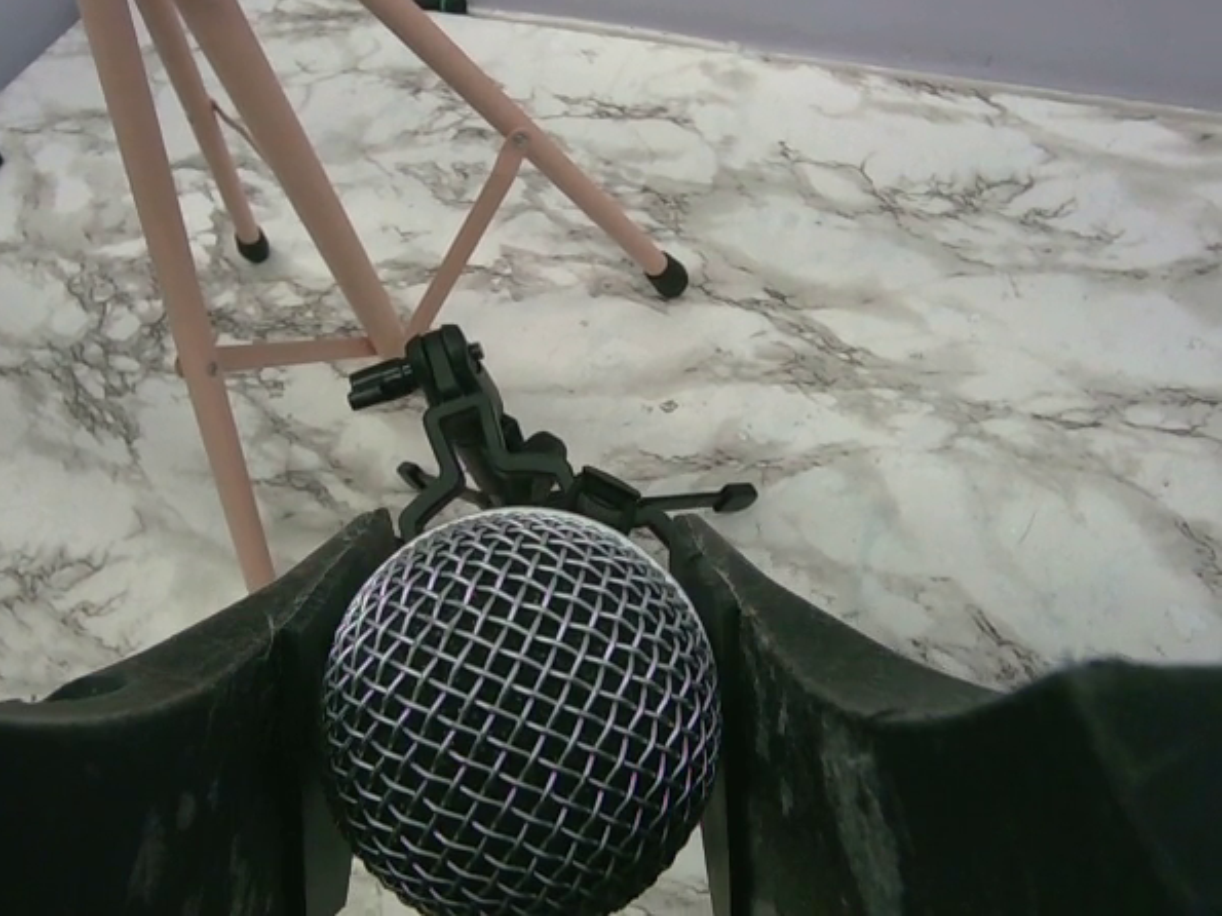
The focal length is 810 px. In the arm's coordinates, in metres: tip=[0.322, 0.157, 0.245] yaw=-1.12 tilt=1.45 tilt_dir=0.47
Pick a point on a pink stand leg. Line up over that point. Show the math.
Pink stand leg: pixel (228, 459)
Spot straight below the gripper: (643, 767)
Offset right in the image ≈ -0.150 m
Offset up in the image ≈ 0.100 m
Image right, in the arm's axes = (cos(yaw), sin(yaw)) = (cos(-1.12), sin(-1.12)) = (0.436, -0.900)
Image up, in the arm's axes = (-sin(yaw), cos(yaw)) = (0.900, 0.436)
Move = offset right * image right + offset up * image up = -0.150 * (0.436, -0.900) + 0.100 * (0.900, 0.436) = (0.025, 0.179) m
Target = tip + move = (0.322, 0.157) + (0.025, 0.179) = (0.347, 0.336) m
Length of the move = sqrt(0.025^2 + 0.179^2) = 0.181 m
Lined up to begin with (within 0.02 m)? 0.181 >= 0.02, so no
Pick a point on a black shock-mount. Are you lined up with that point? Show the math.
Black shock-mount: pixel (475, 438)
Spot straight below the gripper: (643, 767)
Offset right in the image ≈ -0.029 m
Offset up in the image ≈ 0.055 m
Image right, in the arm's axes = (cos(yaw), sin(yaw)) = (cos(-1.12), sin(-1.12)) = (0.436, -0.900)
Image up, in the arm's axes = (-sin(yaw), cos(yaw)) = (0.900, 0.436)
Move = offset right * image right + offset up * image up = -0.029 * (0.436, -0.900) + 0.055 * (0.900, 0.436) = (0.037, 0.050) m
Target = tip + move = (0.322, 0.157) + (0.037, 0.050) = (0.359, 0.207) m
Length of the move = sqrt(0.037^2 + 0.050^2) = 0.062 m
Lined up (within 0.02 m)? 0.062 >= 0.02, so no
